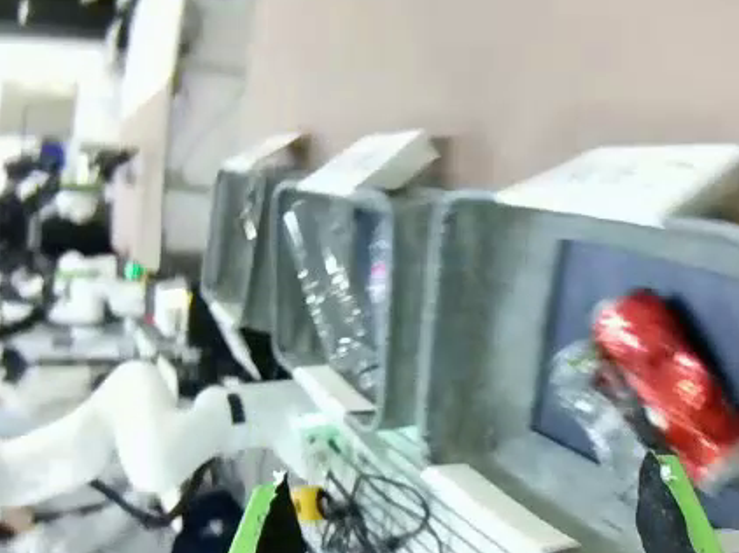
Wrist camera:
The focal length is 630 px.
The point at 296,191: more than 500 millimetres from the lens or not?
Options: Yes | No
Yes
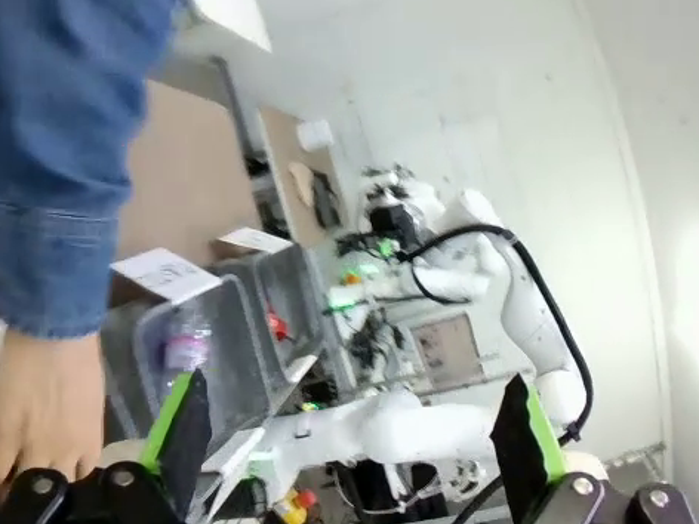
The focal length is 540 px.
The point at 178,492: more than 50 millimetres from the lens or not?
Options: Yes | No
Yes
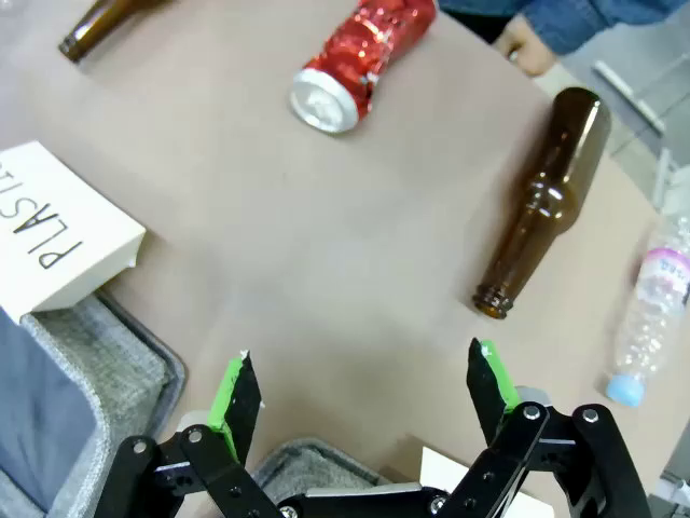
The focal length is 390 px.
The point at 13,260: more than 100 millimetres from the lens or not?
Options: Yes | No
Yes
